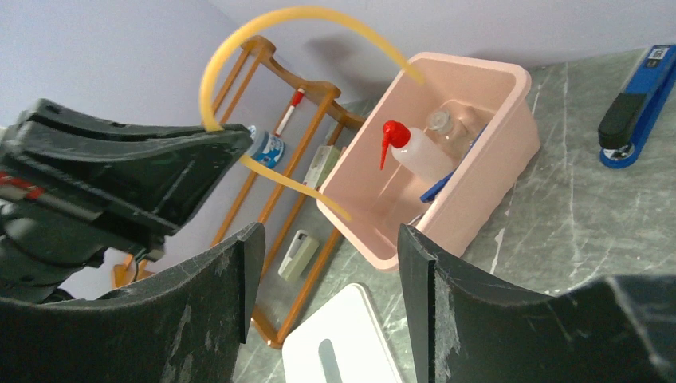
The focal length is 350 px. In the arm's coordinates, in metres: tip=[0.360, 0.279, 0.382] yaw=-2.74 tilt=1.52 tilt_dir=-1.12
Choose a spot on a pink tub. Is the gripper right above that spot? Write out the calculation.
Pink tub: at (486, 85)
Going straight down, the gripper lands at: (566, 357)
Offset right in the picture ≈ 0.038 m, after correcting for the viewing angle (in raw pixels, the point is left of the landing spot)
Offset up in the picture ≈ 0.314 m
Picture right, in the arm's axes = (cos(yaw), sin(yaw)) = (cos(-2.74), sin(-2.74)) = (-0.920, -0.391)
Picture up, in the arm's axes = (-sin(yaw), cos(yaw)) = (0.391, -0.920)
Move = offset right × picture right + offset up × picture up = 0.038 × (-0.920, -0.391) + 0.314 × (0.391, -0.920) = (0.088, -0.304) m
New position = tip + move = (0.360, 0.279) + (0.088, -0.304) = (0.448, -0.025) m
Distance to move = √(0.088² + (-0.304)²) = 0.316 m
Lined up (within 0.02 m)? 0.316 ≥ 0.02, so no
